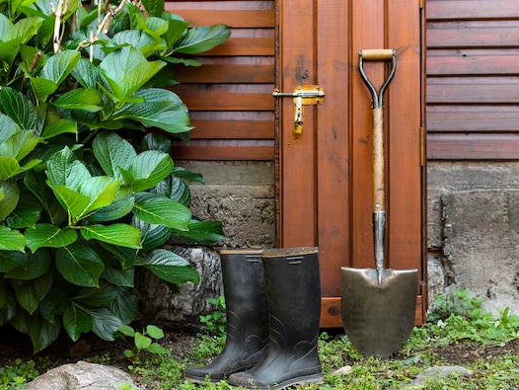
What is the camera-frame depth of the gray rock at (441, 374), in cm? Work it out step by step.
Edges: (410, 383), (472, 372)
True span across the view ≈ 22.0 cm
Span in pixels = √((472 − 410)² + (383 − 372)²) = 63 px
Focal length ≈ 670 px
Depth = focal length × true span / span in pixels = 670 × 22.0 / 63 = 234.0 cm
